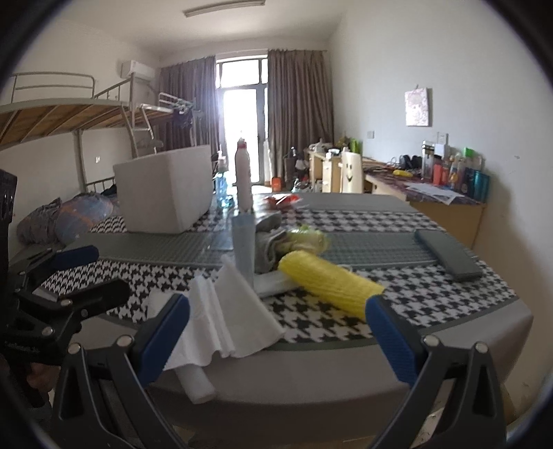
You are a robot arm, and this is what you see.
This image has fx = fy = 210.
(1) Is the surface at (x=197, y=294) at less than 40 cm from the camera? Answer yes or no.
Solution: yes
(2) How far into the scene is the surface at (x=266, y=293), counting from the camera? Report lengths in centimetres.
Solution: 22.4 cm
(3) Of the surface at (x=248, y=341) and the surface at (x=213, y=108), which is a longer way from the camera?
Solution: the surface at (x=213, y=108)
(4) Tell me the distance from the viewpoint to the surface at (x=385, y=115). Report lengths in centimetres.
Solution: 161.3 cm
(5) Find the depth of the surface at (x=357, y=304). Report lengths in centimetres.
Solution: 18.2 cm
